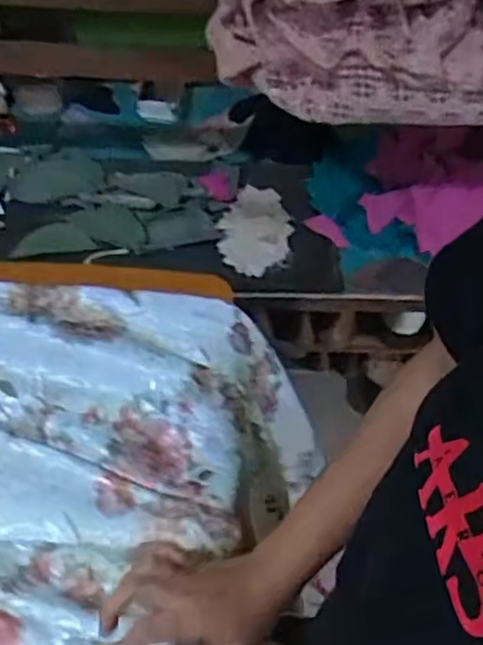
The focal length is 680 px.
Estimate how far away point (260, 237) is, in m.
0.942
